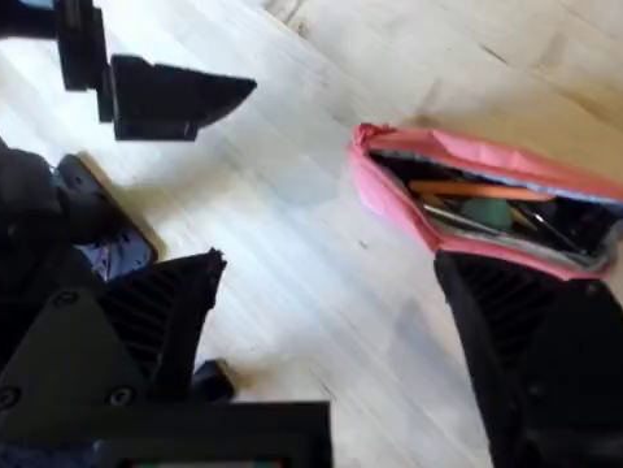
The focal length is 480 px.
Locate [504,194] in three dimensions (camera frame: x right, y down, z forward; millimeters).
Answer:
(147, -30, 358)

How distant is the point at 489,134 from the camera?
1.388 feet

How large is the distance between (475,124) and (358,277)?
0.18 meters

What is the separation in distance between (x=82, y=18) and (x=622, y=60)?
0.41 m

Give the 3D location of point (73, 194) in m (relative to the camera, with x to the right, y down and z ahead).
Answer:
(-0.272, -0.045, 0.550)

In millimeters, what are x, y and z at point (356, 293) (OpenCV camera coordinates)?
(43, 56, 453)

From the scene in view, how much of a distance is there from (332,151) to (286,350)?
0.673 ft

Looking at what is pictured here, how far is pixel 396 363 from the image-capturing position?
430 millimetres

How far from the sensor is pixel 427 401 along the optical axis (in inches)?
16.33

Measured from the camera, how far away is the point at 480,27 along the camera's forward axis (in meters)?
0.44

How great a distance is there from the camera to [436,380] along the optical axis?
0.41 metres

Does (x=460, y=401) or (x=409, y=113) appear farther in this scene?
(x=409, y=113)

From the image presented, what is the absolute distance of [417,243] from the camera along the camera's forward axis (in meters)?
0.43

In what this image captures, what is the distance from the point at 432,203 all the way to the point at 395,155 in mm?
54

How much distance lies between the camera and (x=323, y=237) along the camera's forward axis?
1.553ft

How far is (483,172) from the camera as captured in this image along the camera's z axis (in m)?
0.34

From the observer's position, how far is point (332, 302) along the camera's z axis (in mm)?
461

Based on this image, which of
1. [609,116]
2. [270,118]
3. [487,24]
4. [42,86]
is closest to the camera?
[609,116]

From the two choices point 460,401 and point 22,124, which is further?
point 22,124

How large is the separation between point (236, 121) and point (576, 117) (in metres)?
0.34

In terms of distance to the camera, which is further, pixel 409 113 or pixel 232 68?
pixel 232 68

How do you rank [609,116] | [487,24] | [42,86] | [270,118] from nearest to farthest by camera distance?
[609,116]
[487,24]
[270,118]
[42,86]

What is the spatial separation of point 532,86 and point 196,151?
35.7 cm
